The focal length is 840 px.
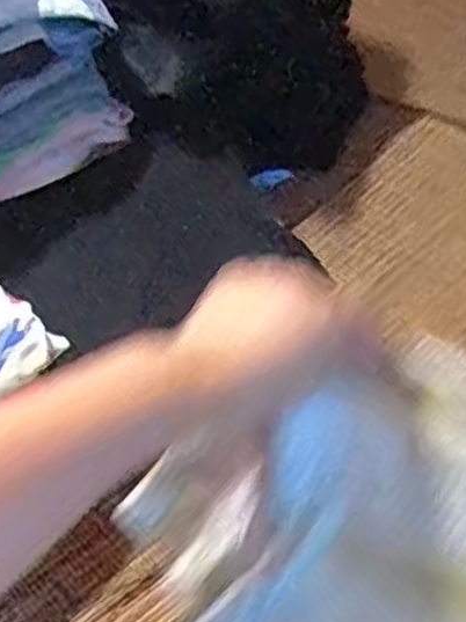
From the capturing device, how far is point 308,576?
1.514ft

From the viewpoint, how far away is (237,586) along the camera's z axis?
467 millimetres

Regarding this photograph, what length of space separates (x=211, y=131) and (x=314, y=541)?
1.388 ft

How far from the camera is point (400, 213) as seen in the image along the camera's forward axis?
0.787 metres

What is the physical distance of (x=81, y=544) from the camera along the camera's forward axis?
563mm

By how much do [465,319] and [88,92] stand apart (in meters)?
0.351

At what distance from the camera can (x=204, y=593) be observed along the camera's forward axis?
48.1 cm

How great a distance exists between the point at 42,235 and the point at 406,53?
1.580 ft

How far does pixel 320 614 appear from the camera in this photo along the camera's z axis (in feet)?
1.511

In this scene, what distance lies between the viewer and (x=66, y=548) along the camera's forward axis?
1.834 feet

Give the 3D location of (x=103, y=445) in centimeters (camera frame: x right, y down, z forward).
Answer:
(-5.7, 5.9, 36.4)

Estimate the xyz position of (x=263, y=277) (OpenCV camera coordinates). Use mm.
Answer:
(15, -16, 427)

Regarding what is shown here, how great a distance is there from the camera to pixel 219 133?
0.772m

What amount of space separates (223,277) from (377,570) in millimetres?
177

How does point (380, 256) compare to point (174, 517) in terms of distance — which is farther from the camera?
point (380, 256)

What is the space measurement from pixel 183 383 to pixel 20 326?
181 mm

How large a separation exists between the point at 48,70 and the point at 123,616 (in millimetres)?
400

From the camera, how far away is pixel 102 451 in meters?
0.363

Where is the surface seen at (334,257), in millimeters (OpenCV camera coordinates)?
(87, -45, 766)
